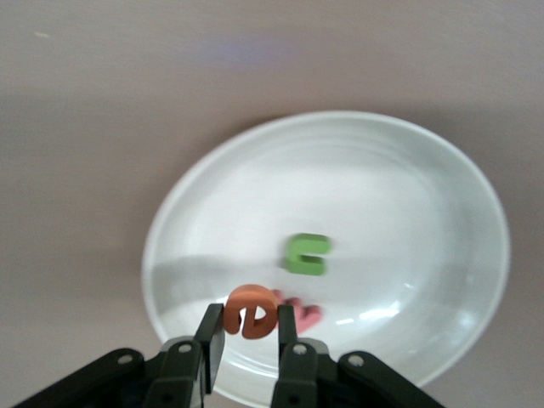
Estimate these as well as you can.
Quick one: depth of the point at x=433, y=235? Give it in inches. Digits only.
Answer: 7.5
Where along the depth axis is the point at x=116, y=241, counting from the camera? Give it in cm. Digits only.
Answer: 19.7
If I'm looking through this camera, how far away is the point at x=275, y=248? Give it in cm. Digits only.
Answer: 19.6
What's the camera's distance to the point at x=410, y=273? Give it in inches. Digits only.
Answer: 8.0
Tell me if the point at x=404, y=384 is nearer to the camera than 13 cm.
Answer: yes
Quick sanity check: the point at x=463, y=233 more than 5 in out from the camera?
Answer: yes
